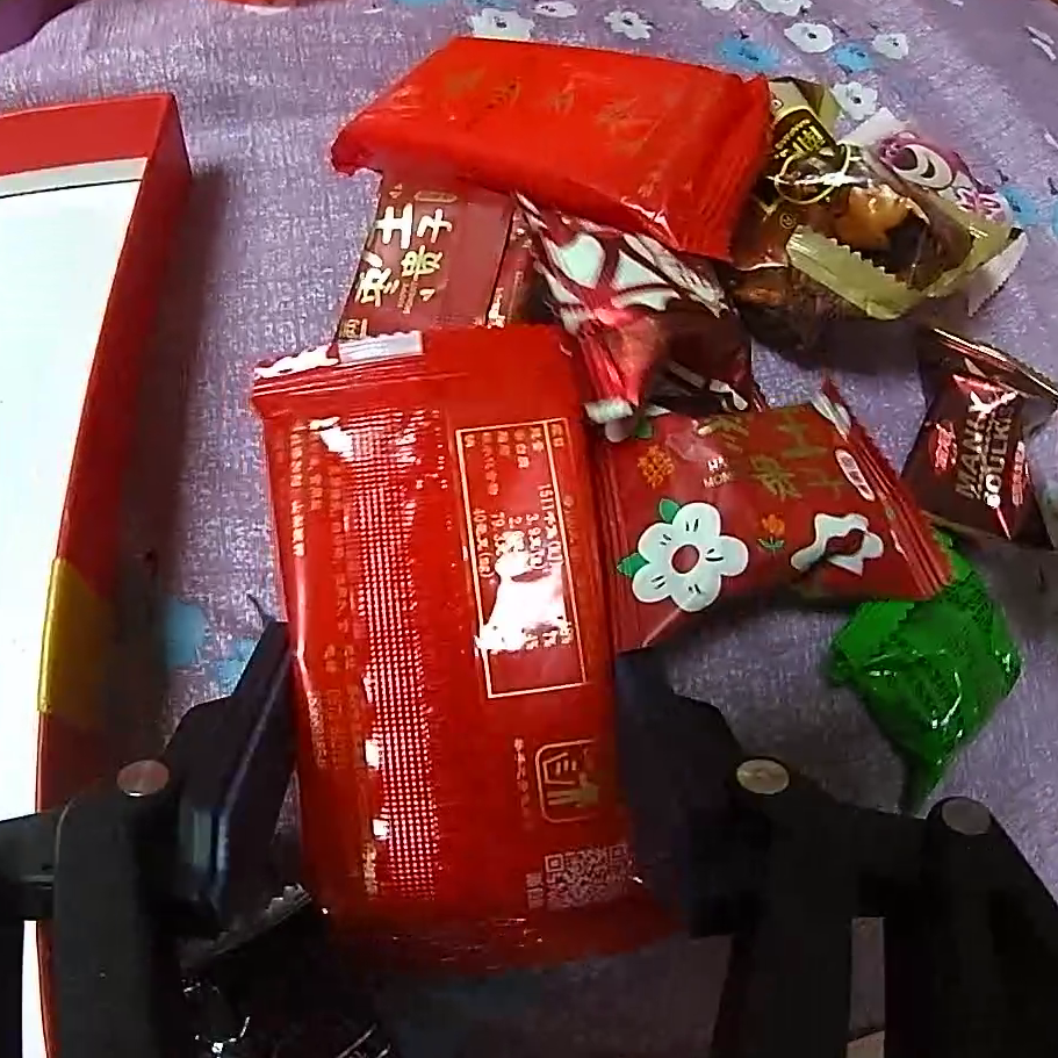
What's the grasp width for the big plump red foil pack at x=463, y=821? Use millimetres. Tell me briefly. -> About 47mm, judging by the image.
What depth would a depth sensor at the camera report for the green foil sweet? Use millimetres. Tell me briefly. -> Approximately 107mm.
